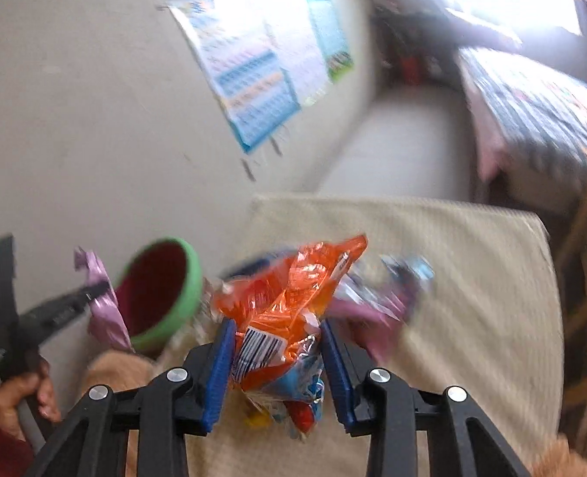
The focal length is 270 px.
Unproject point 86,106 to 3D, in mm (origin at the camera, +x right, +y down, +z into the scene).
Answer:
(-442, -304, 398)

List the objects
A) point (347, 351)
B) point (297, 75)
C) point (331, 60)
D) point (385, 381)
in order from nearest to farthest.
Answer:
point (385, 381) < point (347, 351) < point (297, 75) < point (331, 60)

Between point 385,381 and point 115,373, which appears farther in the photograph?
point 115,373

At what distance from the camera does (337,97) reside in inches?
52.30

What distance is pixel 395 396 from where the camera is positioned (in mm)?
60

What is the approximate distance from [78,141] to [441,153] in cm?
150.0

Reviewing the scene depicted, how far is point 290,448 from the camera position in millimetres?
227

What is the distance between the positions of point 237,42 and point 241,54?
0.049m

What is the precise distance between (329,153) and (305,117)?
28.2cm

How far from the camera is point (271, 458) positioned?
22.2 cm

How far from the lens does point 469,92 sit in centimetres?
80.8

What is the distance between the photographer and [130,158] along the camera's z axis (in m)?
0.530

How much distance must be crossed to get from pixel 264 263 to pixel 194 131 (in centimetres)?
54.3

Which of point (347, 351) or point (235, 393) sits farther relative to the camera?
point (235, 393)

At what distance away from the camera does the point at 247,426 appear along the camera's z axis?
0.838 feet

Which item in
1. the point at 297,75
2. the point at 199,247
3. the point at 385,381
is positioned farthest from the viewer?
the point at 297,75

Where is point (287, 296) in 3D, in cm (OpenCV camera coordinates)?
(-0.3, 2.8, 12.5)

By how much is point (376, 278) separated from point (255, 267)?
6.43 inches

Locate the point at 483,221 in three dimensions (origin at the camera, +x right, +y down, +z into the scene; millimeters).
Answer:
(307, -35, 353)

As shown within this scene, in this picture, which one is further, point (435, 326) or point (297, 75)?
point (297, 75)

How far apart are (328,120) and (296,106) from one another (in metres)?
0.298

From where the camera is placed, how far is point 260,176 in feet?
3.099

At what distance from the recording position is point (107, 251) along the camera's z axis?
521 millimetres
